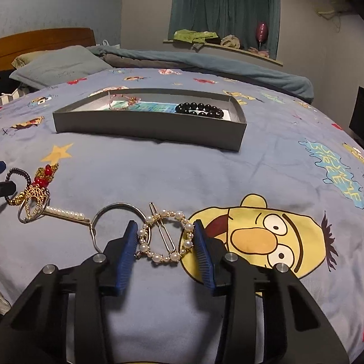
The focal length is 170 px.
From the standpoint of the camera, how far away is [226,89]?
1.972ft

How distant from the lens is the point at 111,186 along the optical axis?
14.8 cm

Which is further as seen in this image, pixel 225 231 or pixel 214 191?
pixel 214 191

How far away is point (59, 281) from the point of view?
0.055m

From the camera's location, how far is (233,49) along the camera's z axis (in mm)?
1708

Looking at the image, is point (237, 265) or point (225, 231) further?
point (225, 231)

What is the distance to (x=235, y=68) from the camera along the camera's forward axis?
3.206ft

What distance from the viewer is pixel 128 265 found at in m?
0.080

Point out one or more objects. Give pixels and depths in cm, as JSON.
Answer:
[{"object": "pearl clip", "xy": [164, 238], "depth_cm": 11.7}, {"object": "bedspread", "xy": [263, 168], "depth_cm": 17.1}]

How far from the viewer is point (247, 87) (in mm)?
767

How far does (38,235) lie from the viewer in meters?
0.107

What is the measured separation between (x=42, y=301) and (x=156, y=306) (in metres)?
0.066

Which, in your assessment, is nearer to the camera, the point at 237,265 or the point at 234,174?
the point at 237,265

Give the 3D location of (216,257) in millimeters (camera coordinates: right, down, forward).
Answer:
(18, 38, 81)

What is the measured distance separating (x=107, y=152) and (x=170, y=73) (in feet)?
2.845

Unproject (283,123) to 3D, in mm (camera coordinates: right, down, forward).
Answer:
(243, -135, 340)

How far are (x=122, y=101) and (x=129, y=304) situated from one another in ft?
1.331

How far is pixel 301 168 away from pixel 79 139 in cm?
31.2
